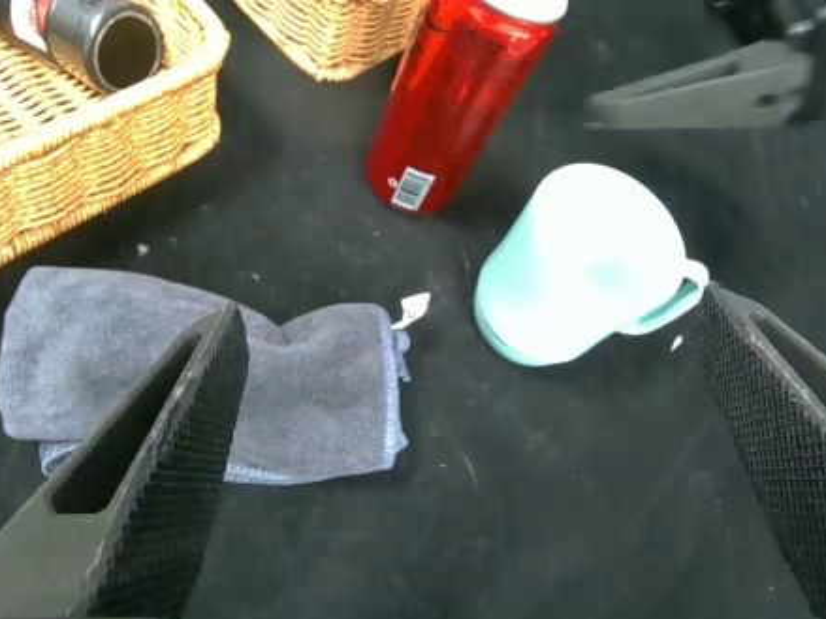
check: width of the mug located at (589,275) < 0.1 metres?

yes

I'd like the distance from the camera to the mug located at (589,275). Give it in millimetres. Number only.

277

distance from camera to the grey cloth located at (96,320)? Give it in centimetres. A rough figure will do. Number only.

24

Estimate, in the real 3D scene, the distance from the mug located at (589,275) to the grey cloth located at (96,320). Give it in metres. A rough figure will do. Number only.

0.21

